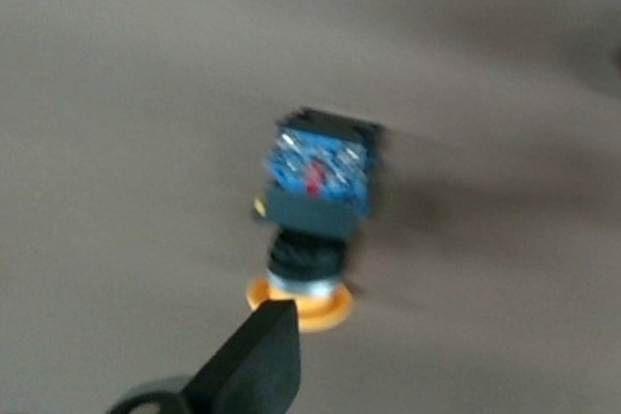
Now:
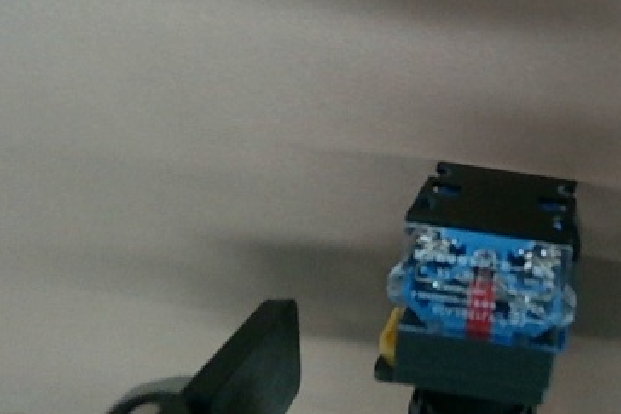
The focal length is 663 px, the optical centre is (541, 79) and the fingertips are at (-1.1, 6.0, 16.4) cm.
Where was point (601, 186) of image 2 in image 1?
[399, 130]
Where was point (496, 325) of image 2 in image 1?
[322, 190]
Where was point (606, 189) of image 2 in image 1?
[402, 132]
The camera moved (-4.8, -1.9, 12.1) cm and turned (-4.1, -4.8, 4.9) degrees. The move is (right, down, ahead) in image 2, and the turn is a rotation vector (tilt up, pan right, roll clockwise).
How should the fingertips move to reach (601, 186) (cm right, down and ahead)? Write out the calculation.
Same point in image 1: (399, 130)
Lens distortion: small
Without the rotation = (399, 130) rotated by (4.1, 4.8, -4.9) degrees = (459, 91)
Shift in x = 459 − 601 = -142 px
Pixels from centre = 459 − 541 = -82 px
Depth = (focal length × move right − pixels from centre × move ahead) ÷ shift = (663 × (-4.8) − (-82) × 12.1) ÷ (-142) = (-3182.4 − (-992.2)) ÷ (-142) = -2190.2 ÷ (-142) = 15.4 cm
Right of the camera = (x − centre x) × depth ÷ focal length = (601 − 541) × 15.4 ÷ 663 = 1.4 cm
Down from the camera = (y − centre y) × depth ÷ focal length = (186 − 79) × 15.4 ÷ 663 = 2.5 cm
Offset = (right, down, depth) − fingertips = (1.4, 2.5, 15.4) − (-1.1, 6.0, 16.4) = (2.5, -3.5, -1.0) cm
Between the fingers? no
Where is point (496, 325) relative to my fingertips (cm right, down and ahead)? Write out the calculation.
Same point in image 1: (322, 190)
Lens distortion: small
Without the rotation = (322, 190) rotated by (4.1, 4.8, -4.9) degrees = (392, 155)
Shift in y = 155 − 325 = -170 px
Pixels from centre = 155 − 79 = 76 px
Depth = (focal length × move down − pixels from centre × move ahead) ÷ shift = (663 × (-1.9) − 76 × 12.1) ÷ (-170) = (-1259.7 − 919.6) ÷ (-170) = -2179.3 ÷ (-170) = 12.8 cm
Right of the camera = (x − centre x) × depth ÷ focal length = (496 − 541) × 12.8 ÷ 663 = -0.9 cm
Down from the camera = (y − centre y) × depth ÷ focal length = (325 − 79) × 12.8 ÷ 663 = 4.7 cm
Offset = (right, down, depth) − fingertips = (-0.9, 4.7, 12.8) − (-1.1, 6.0, 16.4) = (0.2, -1.3, -3.6) cm
Between the fingers? maybe
